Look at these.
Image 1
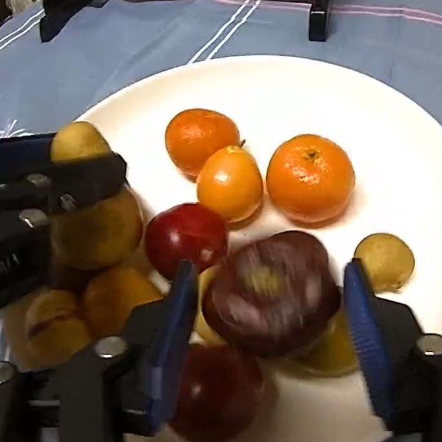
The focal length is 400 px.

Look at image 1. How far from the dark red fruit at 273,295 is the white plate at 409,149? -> 148 millimetres
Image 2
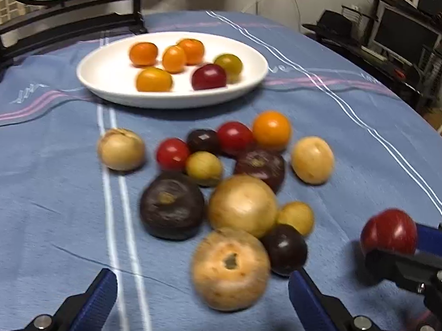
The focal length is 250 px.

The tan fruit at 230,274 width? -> 42 millimetres
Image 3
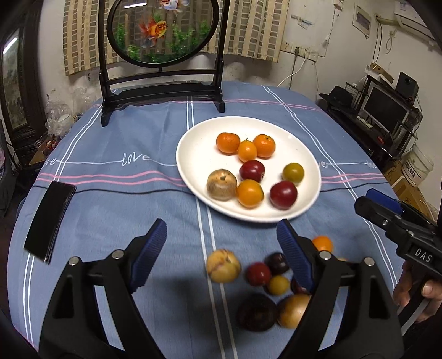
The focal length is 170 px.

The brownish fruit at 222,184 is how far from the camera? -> 226 millimetres
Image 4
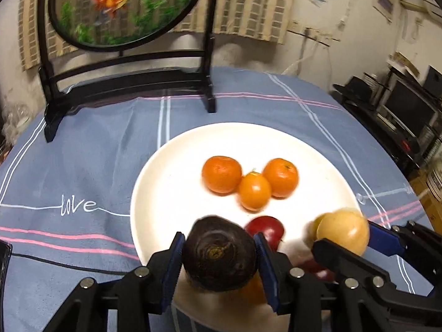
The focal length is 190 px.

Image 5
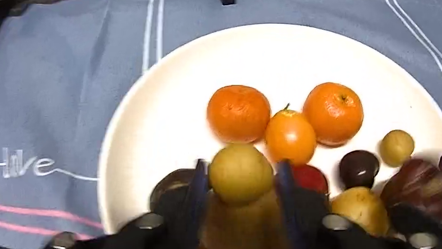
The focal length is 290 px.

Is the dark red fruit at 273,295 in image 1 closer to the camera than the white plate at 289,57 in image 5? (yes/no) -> yes
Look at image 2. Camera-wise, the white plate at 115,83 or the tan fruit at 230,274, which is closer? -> the tan fruit
